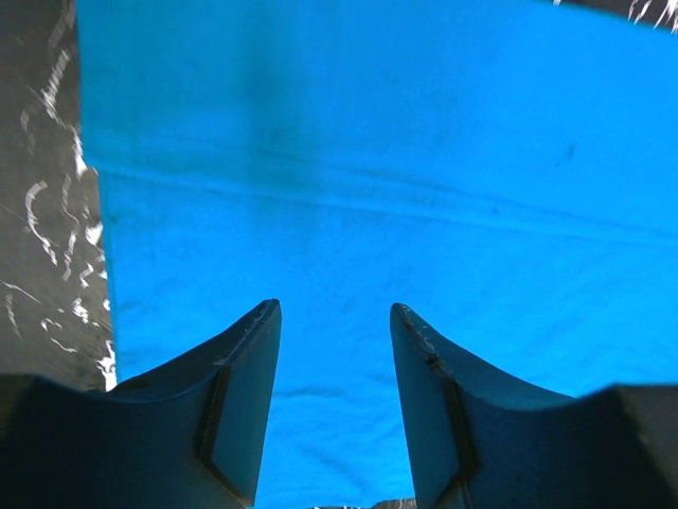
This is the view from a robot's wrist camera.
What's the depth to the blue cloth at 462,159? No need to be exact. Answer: 0.22 metres or so.
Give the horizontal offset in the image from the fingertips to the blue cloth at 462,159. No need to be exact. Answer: It's 0.07 metres to the right.
